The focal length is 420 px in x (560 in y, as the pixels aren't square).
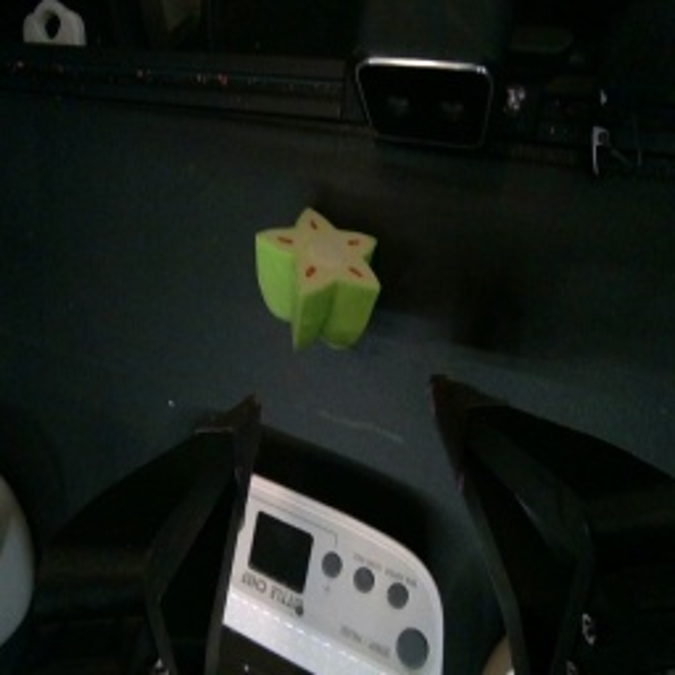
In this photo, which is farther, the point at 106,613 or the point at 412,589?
the point at 412,589

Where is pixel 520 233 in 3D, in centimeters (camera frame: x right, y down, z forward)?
(7.2, -3.2, 16.4)

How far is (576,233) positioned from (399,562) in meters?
0.121

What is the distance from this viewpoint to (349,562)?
17.8 cm

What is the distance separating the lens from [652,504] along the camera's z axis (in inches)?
2.87

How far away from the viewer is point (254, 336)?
0.677 ft

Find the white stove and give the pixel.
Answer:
[330,568]

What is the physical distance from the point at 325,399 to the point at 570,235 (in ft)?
0.380

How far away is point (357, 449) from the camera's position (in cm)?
19.7

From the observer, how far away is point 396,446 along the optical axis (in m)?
0.191

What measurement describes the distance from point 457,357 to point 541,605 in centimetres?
8.8

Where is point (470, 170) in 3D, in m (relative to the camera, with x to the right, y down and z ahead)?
(0.053, -0.052, 0.166)

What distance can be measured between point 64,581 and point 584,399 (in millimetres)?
174

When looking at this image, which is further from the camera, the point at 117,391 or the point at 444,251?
the point at 117,391

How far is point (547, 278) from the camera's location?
0.163 meters

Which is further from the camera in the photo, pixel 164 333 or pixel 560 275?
pixel 164 333

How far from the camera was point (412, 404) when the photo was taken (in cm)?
18.6

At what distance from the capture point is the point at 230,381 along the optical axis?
21.4 cm
